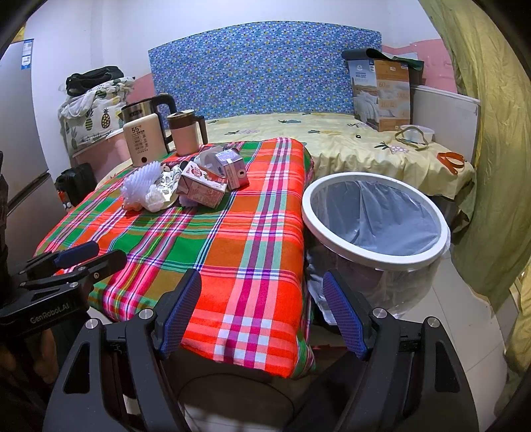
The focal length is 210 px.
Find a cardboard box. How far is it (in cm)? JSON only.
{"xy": [199, 185], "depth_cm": 28.4}
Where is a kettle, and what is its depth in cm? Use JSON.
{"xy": [146, 138], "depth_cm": 54.7}
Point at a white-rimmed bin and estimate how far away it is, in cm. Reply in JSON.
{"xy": [377, 230], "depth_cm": 38.3}
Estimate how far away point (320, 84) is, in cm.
128.5
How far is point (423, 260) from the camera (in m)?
0.174
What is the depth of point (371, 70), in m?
0.863
